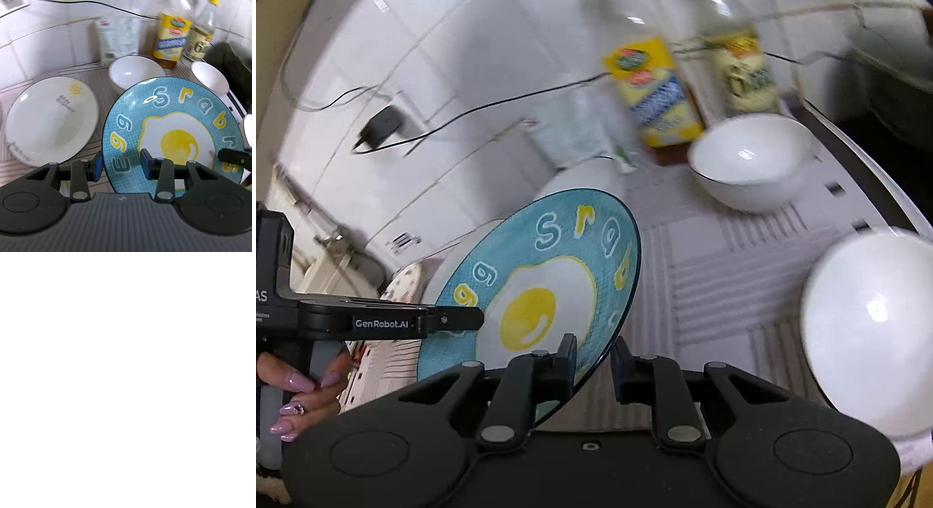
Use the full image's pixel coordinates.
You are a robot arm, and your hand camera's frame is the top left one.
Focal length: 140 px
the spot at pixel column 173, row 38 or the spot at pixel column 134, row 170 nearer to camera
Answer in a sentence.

Depth-wise, of the spot at pixel column 173, row 38 and the spot at pixel column 134, row 170, the nearer is the spot at pixel column 134, row 170.

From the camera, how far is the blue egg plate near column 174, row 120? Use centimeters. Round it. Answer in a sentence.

The camera's distance to the blue egg plate near column 174, row 120 comes out to 19 cm.

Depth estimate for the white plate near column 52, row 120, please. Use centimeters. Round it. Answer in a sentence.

Along the camera's viewing axis, the white plate near column 52, row 120 is 25 cm out.

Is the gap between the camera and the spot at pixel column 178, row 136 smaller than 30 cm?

Yes.

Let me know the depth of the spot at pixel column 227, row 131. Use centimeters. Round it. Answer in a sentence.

The spot at pixel column 227, row 131 is at a depth of 17 cm.

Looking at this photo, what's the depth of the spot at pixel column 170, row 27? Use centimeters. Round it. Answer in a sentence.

The camera sees the spot at pixel column 170, row 27 at a depth of 24 cm.

